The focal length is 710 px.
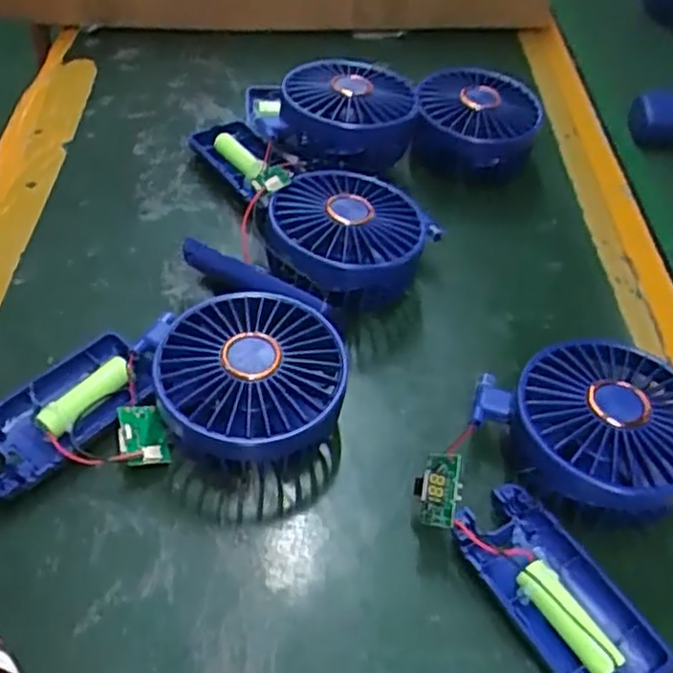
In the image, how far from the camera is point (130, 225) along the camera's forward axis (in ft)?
1.444

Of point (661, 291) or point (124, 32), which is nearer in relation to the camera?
point (661, 291)

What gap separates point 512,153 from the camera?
0.484 m

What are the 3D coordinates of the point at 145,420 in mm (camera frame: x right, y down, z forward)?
(-89, 39, 334)

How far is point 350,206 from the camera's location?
38.9 centimetres

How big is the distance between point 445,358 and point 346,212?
0.096 meters

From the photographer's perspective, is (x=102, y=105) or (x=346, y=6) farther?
(x=346, y=6)

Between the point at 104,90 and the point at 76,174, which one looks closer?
the point at 76,174

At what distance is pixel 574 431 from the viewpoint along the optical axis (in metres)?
0.310

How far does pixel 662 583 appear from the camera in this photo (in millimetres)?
310

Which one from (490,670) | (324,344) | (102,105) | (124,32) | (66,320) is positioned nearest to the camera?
(490,670)

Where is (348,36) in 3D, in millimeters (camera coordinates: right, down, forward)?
(10, -262, 624)

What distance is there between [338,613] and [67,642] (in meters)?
0.107

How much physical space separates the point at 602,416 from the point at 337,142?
0.228 metres

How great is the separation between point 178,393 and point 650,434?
208 millimetres

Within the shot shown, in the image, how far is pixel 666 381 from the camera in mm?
332

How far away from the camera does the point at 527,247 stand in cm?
46.1

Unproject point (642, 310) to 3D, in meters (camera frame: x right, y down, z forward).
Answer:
(0.180, -0.015, 0.420)

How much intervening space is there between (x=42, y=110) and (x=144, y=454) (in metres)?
0.314

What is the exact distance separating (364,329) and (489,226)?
0.133 meters

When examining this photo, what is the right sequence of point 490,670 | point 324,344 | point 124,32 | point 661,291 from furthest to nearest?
1. point 124,32
2. point 661,291
3. point 324,344
4. point 490,670

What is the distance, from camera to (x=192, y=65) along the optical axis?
57.6 cm

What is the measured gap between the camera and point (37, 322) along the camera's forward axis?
0.383 m
